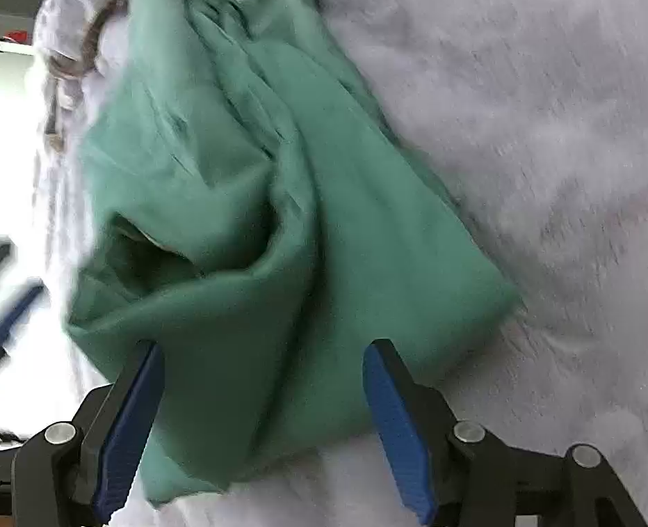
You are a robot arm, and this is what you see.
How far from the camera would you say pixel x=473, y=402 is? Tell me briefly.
5.4 inches from the camera.
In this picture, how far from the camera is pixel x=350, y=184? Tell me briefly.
Around 6.3 inches.
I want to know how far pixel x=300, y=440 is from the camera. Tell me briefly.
Roughly 6.6 inches.
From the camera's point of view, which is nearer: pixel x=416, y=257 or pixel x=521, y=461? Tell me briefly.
Going with pixel x=521, y=461.
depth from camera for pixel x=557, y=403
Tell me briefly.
Close to 4.6 inches.
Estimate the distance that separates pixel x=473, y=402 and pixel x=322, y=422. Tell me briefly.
~2.3 inches
